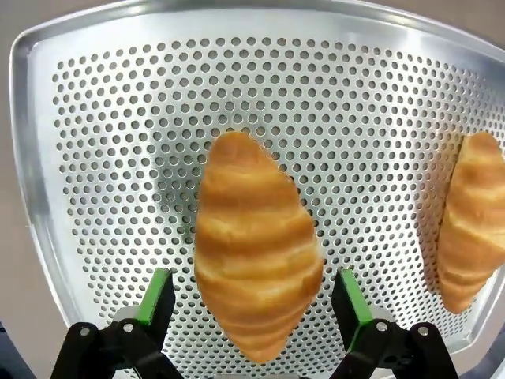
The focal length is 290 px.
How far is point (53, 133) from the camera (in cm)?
14.1
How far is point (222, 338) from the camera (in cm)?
19.6
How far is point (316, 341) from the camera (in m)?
0.203
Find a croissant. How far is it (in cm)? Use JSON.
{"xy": [250, 238], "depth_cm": 12.6}
